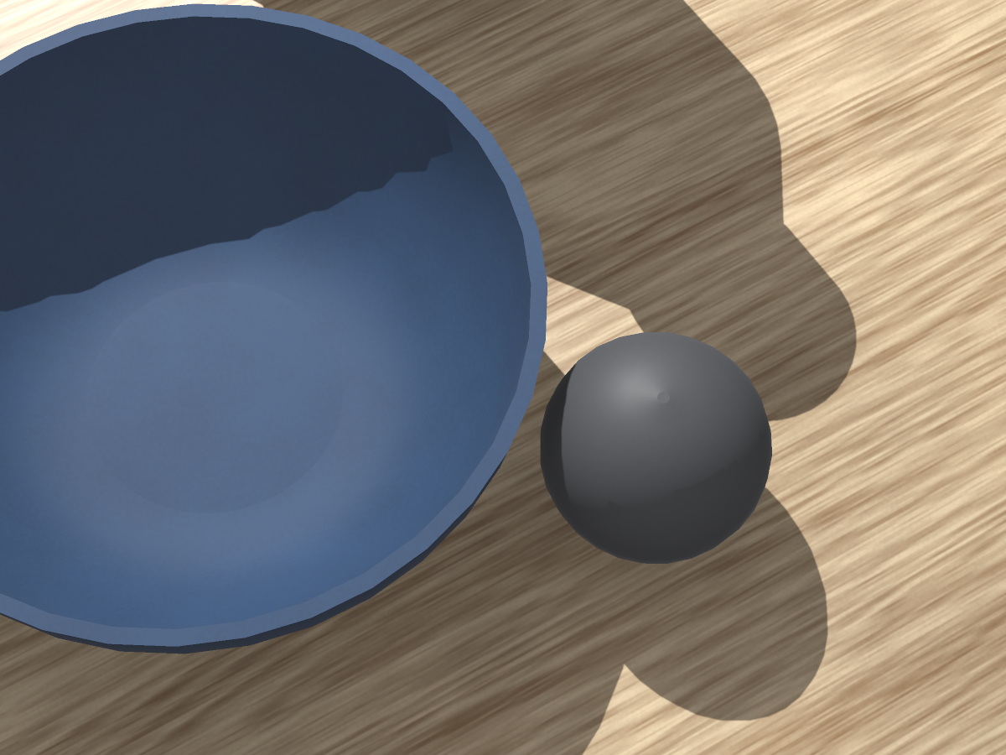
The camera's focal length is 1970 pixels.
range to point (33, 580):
35 centimeters
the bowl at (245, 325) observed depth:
40 centimeters
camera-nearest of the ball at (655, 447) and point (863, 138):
the ball at (655, 447)
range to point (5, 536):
36 centimeters
